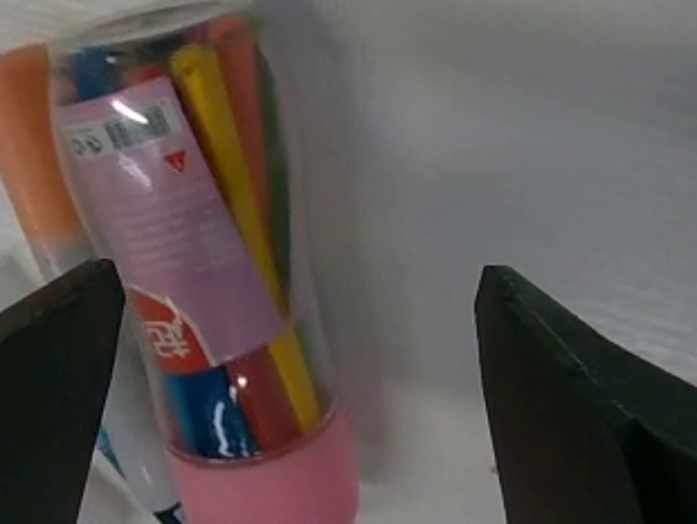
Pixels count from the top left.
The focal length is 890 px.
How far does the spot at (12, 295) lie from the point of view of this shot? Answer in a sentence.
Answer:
The depth of the spot at (12, 295) is 0.229 m.
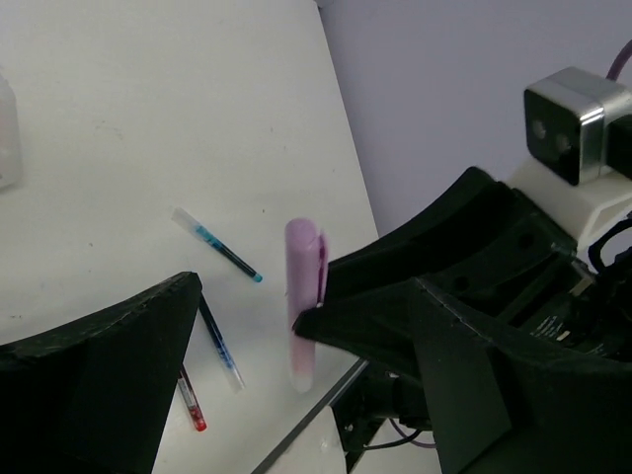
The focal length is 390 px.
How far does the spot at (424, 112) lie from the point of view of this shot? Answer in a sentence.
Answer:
The depth of the spot at (424, 112) is 0.788 m.
